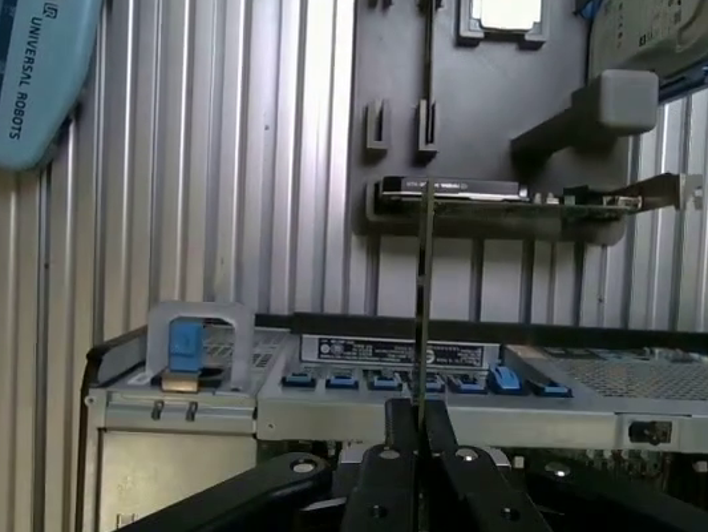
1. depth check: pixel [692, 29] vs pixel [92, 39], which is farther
pixel [92, 39]
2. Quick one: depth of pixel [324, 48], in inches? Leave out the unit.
15.1
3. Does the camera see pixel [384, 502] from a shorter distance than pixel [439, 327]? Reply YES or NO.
YES
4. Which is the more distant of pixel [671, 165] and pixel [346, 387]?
pixel [671, 165]
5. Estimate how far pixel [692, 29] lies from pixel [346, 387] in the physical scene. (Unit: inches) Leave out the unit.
10.2
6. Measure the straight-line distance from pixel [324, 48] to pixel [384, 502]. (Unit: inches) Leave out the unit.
14.1
